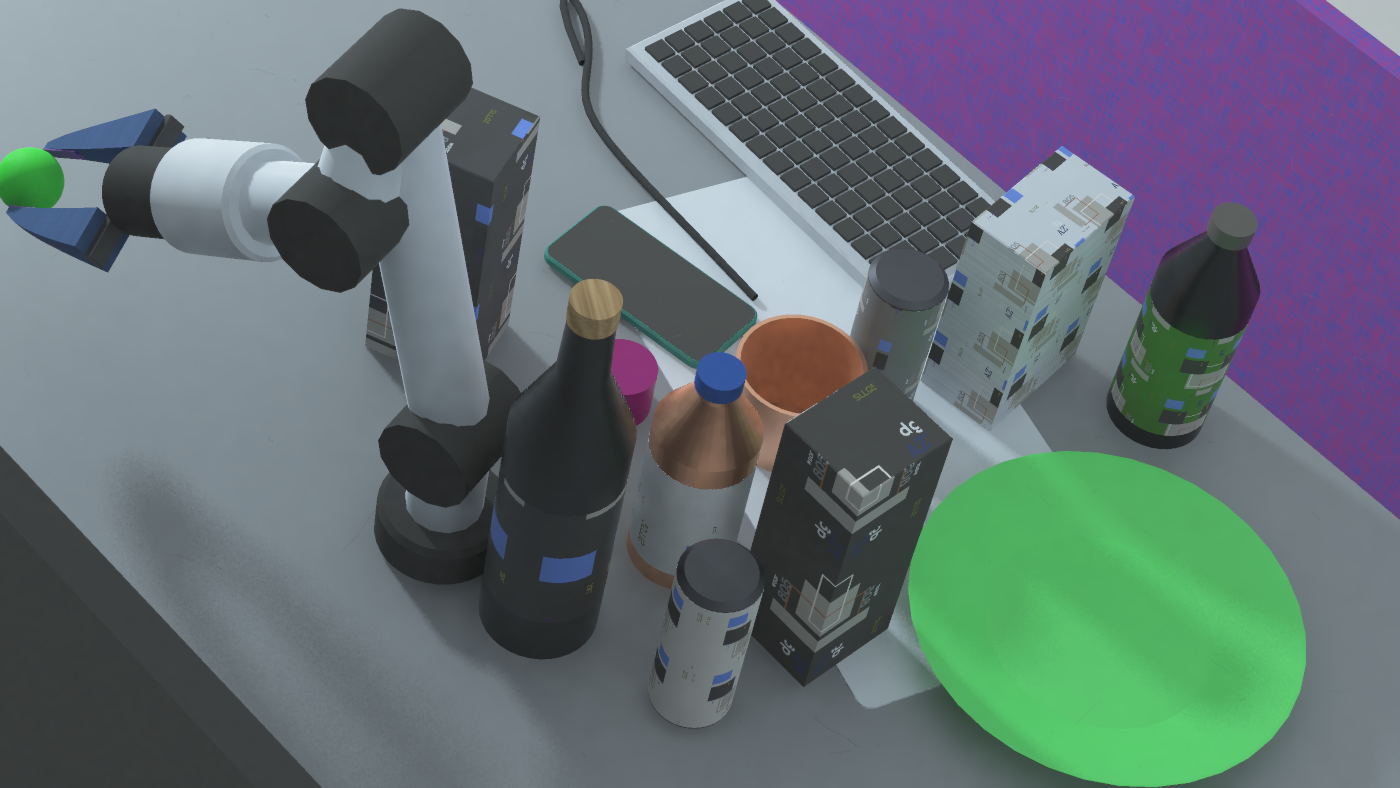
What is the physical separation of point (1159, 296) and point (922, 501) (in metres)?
0.265

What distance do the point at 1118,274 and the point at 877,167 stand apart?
413 mm

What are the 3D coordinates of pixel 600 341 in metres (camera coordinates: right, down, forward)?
(-0.055, -0.029, 1.683)

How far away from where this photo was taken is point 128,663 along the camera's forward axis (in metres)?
1.207

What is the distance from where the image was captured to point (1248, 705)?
75.58 inches

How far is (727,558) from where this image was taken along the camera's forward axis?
5.856ft

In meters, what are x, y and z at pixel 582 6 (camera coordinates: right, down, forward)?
(-0.087, -0.288, 2.246)

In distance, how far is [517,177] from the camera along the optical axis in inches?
74.91

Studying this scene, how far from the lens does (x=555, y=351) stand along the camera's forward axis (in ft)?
6.696

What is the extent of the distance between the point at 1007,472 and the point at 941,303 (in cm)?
13.3

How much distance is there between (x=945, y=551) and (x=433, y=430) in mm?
362

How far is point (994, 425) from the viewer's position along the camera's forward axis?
2050mm

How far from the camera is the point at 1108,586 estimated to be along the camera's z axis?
197.7 cm

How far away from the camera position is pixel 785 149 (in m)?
2.167

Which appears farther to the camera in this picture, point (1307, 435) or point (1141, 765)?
point (1307, 435)

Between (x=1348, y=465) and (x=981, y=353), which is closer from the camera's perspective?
(x=981, y=353)

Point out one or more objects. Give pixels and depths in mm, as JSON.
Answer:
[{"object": "keyboard", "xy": [812, 134], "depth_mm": 2180}, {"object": "bottle", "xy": [1187, 333], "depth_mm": 1975}]

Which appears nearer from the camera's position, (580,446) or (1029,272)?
(580,446)
